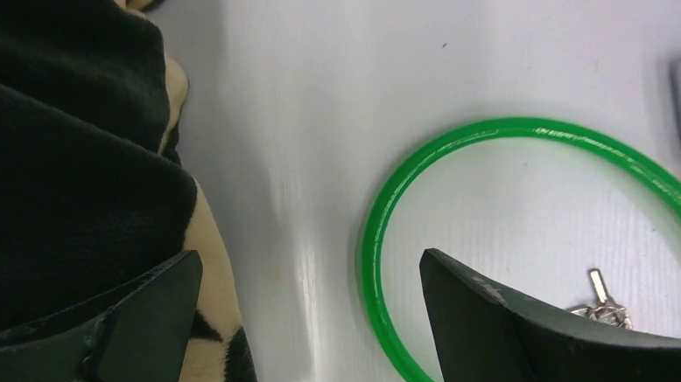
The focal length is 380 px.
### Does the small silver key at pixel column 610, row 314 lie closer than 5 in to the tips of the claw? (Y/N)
N

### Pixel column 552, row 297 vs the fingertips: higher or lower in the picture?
lower

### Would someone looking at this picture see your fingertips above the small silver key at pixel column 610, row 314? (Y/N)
Y

